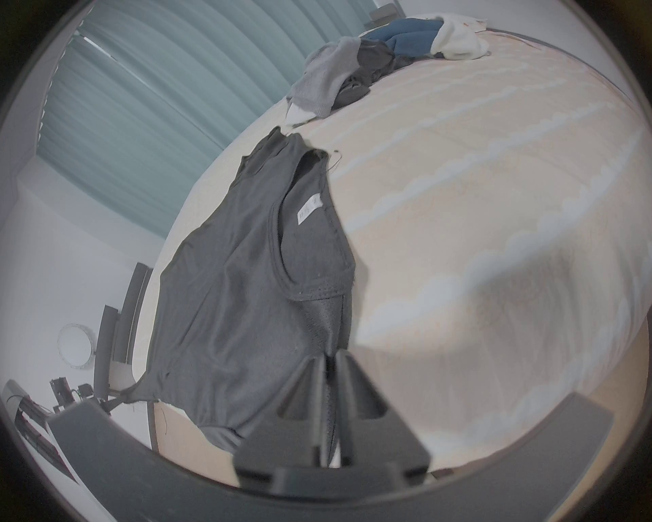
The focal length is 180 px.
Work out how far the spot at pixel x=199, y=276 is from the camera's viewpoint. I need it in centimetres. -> about 24.8 centimetres
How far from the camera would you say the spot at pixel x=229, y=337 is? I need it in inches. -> about 5.9 inches
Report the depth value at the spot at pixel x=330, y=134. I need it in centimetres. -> about 23.0 centimetres
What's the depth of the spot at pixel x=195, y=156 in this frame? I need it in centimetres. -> about 129.7 centimetres
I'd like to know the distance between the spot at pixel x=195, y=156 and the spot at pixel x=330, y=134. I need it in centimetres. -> about 183.6 centimetres
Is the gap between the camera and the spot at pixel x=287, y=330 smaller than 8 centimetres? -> nope
